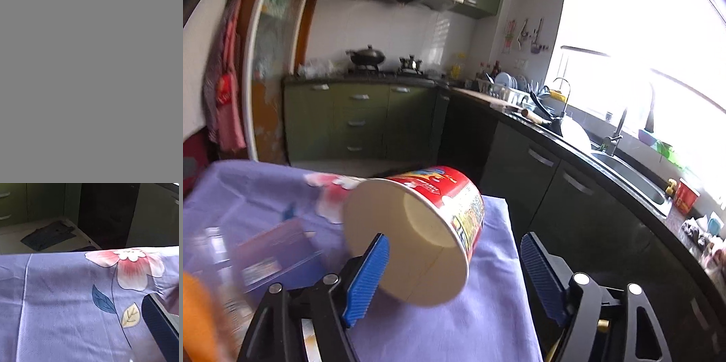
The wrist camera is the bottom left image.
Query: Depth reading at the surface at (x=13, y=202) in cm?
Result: roughly 142.9 cm
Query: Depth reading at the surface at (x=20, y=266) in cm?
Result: roughly 28.7 cm
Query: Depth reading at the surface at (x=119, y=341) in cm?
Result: roughly 24.4 cm
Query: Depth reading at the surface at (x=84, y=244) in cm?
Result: roughly 162.1 cm
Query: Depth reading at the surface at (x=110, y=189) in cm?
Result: roughly 115.7 cm
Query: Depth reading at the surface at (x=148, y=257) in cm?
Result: roughly 35.7 cm
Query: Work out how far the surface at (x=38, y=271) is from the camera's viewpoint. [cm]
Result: roughly 29.2 cm
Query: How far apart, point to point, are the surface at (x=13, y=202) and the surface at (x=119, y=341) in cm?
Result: roughly 155.5 cm
